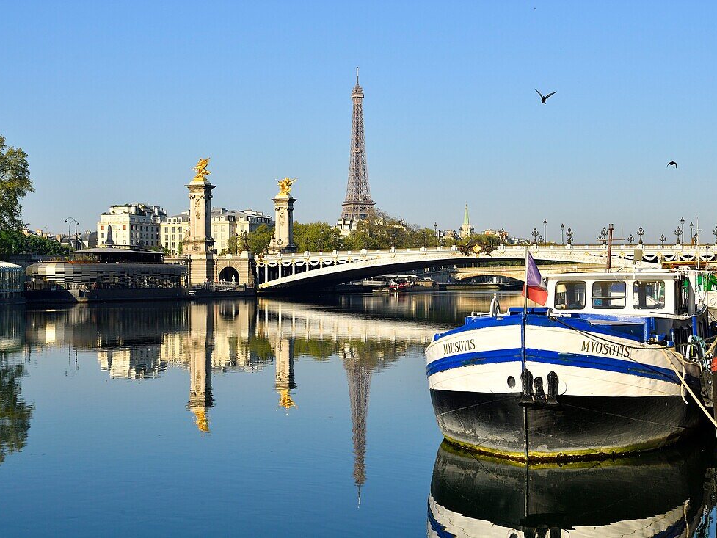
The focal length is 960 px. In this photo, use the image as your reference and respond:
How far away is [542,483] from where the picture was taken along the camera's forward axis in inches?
743

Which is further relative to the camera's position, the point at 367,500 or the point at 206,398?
the point at 206,398

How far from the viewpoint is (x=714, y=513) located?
1748 cm

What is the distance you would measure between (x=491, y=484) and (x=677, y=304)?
26.3 ft

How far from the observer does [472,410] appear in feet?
66.7

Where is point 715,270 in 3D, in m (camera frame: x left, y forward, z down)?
(-22.13, 59.05, 0.09)

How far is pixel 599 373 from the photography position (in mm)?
19166

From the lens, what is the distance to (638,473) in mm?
19727

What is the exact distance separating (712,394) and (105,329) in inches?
1873

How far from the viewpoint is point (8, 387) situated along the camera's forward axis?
3373cm

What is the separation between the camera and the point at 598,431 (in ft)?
64.8

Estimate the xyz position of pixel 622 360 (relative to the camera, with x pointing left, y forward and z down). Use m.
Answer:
(-5.37, 19.41, 1.86)

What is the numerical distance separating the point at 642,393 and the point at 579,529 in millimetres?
4280

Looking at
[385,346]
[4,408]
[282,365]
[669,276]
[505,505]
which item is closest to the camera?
[505,505]

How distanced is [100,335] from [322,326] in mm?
16378

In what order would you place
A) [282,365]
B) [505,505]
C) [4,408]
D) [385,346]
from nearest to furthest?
[505,505], [4,408], [282,365], [385,346]

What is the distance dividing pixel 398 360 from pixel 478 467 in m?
22.8

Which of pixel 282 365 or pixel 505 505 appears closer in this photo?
pixel 505 505

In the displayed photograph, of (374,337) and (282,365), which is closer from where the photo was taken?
(282,365)

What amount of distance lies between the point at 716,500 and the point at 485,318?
5.65 metres

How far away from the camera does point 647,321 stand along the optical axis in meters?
21.3

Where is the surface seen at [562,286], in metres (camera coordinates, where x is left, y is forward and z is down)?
(-5.33, 25.00, 0.46)

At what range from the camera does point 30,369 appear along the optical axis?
39.4 metres
